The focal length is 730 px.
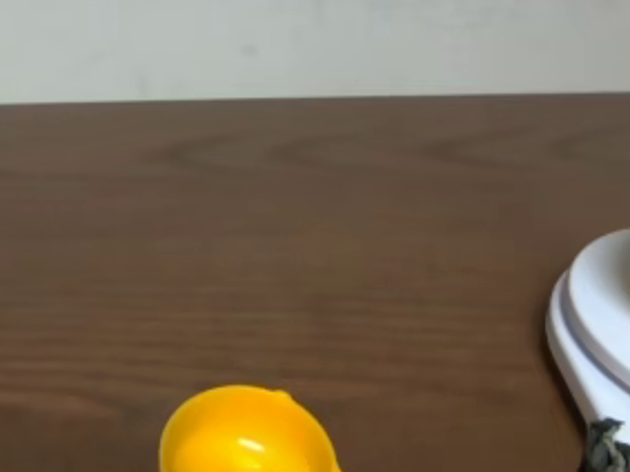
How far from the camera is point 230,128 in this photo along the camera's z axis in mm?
563

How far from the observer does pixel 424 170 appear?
518 millimetres

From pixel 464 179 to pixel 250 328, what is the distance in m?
0.212

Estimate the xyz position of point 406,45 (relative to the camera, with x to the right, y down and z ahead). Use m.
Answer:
(0.073, -0.156, 0.603)

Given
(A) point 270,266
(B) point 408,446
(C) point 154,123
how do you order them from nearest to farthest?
(B) point 408,446 → (A) point 270,266 → (C) point 154,123

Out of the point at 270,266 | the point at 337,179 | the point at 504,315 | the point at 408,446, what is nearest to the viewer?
the point at 408,446

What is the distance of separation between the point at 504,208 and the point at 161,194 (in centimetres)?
22.2

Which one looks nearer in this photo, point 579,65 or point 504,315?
point 504,315

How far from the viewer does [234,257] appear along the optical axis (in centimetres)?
41.8

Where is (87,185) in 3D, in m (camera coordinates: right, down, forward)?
(-0.155, -0.034, 0.480)

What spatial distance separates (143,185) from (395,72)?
0.247m

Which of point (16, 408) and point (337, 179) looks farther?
point (337, 179)

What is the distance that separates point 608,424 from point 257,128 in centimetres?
35.4

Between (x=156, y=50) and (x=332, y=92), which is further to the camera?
(x=332, y=92)

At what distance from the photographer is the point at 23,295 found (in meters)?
0.378

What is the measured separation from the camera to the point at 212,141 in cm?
54.3

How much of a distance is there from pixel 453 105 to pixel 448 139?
0.215ft

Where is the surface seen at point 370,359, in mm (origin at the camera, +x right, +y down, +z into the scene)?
(25, 59, 353)

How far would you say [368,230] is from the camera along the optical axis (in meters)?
0.448

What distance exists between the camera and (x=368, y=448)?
308 mm

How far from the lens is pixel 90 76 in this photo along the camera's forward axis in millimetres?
583

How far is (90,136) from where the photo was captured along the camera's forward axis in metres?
0.543

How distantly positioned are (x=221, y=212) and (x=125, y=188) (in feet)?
0.242
